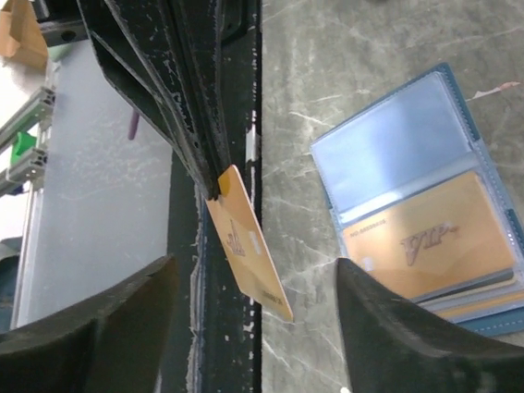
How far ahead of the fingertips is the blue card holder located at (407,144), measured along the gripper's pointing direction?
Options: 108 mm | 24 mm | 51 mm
108 mm

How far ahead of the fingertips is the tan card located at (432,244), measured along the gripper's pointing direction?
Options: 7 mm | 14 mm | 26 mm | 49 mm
49 mm

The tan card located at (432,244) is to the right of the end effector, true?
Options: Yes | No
Yes

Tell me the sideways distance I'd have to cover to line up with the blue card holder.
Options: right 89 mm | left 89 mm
right 89 mm

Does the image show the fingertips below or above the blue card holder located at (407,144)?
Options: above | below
below

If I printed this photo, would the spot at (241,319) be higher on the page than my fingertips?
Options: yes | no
no

